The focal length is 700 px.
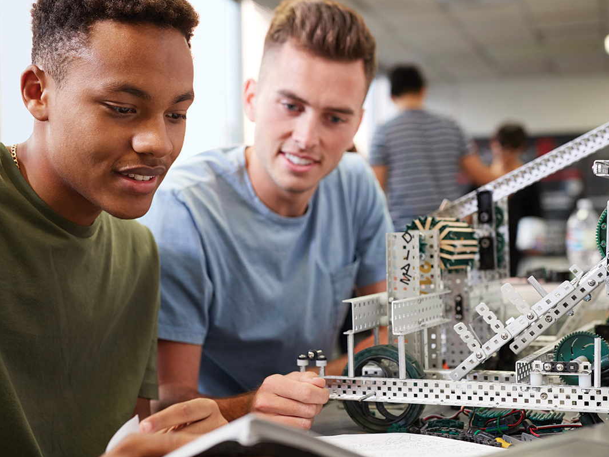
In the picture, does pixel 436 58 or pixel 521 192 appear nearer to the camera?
pixel 521 192

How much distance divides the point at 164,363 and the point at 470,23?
6566mm

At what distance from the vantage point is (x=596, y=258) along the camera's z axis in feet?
11.6

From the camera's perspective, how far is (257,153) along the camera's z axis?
1.83 m

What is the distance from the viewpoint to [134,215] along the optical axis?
1.15m

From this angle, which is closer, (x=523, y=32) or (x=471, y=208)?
(x=471, y=208)

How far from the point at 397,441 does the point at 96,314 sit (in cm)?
56

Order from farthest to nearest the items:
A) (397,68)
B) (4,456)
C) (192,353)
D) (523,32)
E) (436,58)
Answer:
1. (436,58)
2. (523,32)
3. (397,68)
4. (192,353)
5. (4,456)

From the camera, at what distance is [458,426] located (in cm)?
120

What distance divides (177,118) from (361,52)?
30.8 inches

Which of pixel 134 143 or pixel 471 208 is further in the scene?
pixel 471 208

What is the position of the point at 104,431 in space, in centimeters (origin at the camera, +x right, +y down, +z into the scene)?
(-35, 36, 122)

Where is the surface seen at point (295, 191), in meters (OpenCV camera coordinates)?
(-0.02, -0.10, 1.80)

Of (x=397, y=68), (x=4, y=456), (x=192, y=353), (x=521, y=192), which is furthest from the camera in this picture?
(x=521, y=192)

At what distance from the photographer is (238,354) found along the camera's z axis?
1.71 meters

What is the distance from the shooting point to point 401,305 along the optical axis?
1.22 m

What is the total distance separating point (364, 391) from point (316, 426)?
14cm

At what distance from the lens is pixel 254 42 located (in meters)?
6.62

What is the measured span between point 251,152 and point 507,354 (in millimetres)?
885

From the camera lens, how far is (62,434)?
114 cm

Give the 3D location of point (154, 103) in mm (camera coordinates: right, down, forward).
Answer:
(-239, -198, 1118)

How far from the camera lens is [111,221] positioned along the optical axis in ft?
4.42

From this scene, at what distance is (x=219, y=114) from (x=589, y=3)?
3.58 meters
